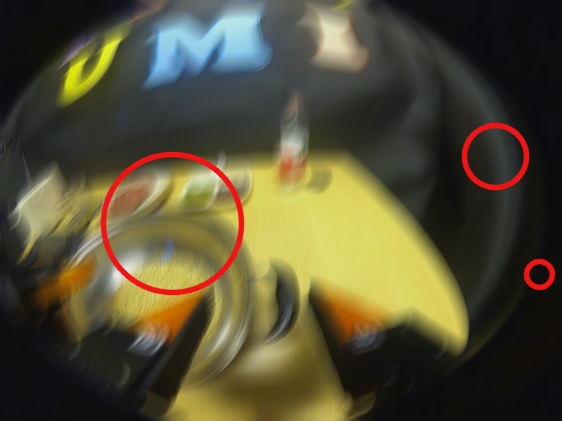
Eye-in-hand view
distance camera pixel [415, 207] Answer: roughly 23.8 inches
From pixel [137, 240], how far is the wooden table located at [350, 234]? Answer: roughly 13.6 inches
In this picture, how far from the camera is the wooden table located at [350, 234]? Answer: roughly 11.8 inches
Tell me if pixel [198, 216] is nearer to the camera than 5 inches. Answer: no
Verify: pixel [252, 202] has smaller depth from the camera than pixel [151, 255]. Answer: no
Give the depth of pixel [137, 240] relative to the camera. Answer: roughly 8.9 inches
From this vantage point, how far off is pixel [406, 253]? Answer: roughly 10.2 inches
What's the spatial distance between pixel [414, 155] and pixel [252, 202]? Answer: roughly 23.6 inches
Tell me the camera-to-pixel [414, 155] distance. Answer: roughly 20.8 inches
